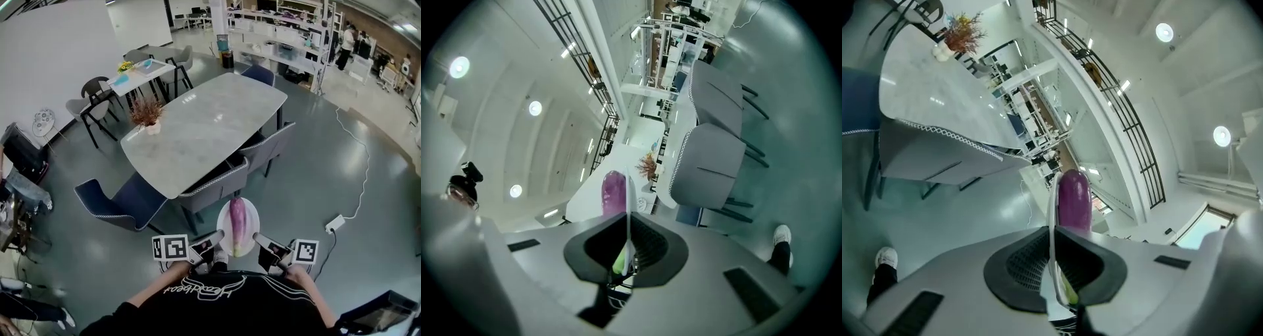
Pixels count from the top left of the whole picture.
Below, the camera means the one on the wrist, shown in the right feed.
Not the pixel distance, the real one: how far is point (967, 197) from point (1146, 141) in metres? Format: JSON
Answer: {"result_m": 4.36}
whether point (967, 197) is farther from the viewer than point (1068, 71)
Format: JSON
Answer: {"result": false}
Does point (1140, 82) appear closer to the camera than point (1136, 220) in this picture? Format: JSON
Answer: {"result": false}
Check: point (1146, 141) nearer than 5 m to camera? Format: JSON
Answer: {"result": true}
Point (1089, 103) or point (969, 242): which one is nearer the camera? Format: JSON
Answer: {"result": "point (969, 242)"}
